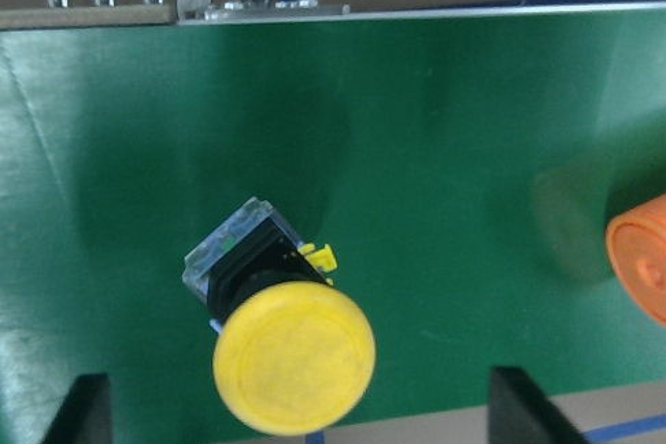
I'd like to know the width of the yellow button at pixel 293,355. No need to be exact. Just about 4 centimeters.
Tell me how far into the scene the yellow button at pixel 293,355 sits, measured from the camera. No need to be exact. Maybe 16 centimeters.
